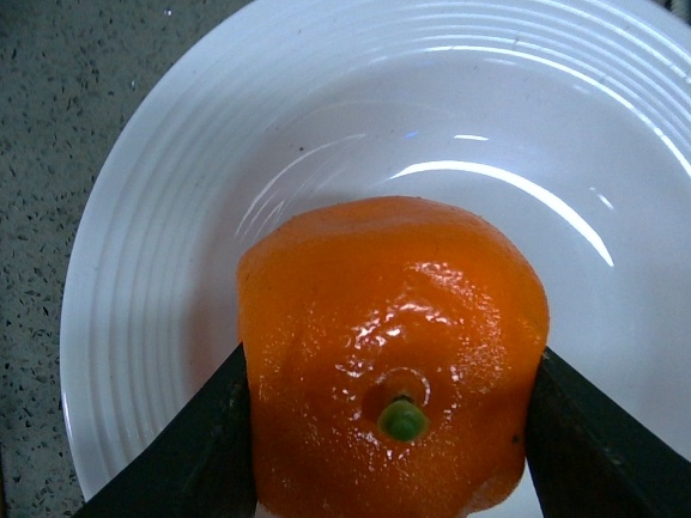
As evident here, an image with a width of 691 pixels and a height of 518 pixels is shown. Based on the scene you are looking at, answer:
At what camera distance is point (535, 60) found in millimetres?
147

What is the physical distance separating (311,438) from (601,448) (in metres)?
0.044

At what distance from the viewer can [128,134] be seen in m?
0.127

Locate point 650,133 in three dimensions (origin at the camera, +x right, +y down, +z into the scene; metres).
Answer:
(0.093, -0.038, 0.145)

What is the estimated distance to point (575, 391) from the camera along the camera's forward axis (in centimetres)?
7.9

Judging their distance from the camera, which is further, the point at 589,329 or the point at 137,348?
the point at 589,329

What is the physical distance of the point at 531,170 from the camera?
0.156 metres

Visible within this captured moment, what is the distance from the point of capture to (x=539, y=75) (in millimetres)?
148

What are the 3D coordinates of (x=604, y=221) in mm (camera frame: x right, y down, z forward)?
(84, -12, 155)

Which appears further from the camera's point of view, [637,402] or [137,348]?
[637,402]

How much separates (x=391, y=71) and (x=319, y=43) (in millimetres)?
23

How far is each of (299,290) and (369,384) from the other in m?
0.019

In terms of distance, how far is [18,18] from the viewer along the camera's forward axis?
0.165 meters

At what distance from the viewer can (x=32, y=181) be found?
15.9 centimetres

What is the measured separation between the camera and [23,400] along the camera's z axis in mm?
149

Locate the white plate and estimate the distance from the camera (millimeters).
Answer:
(321,111), 143 millimeters

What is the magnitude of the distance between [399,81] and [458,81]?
0.061ft
